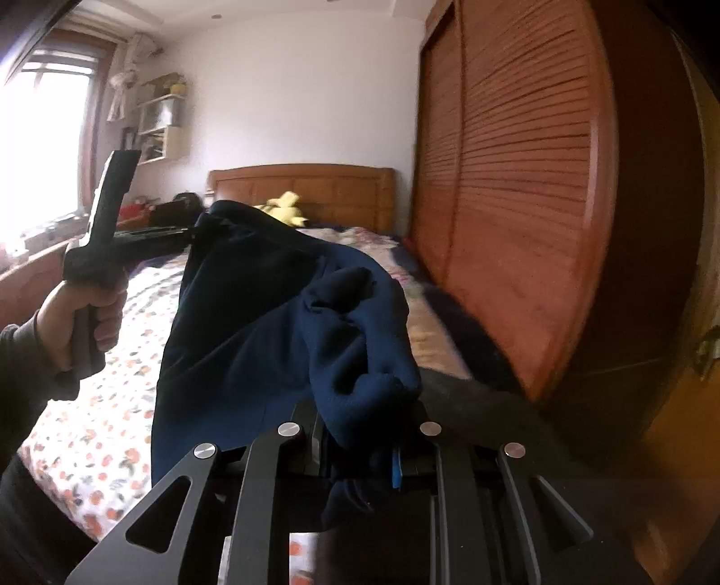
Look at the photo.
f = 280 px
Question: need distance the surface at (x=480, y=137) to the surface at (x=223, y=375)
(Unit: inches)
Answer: 36.3 in.

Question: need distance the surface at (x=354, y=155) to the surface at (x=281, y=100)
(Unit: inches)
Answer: 30.5 in.

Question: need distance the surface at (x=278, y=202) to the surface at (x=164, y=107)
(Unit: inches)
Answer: 56.8 in.

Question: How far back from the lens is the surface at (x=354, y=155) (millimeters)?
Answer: 1892 mm.

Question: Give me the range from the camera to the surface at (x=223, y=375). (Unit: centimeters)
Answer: 15.8 cm.

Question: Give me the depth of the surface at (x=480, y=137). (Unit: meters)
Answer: 0.703 m.

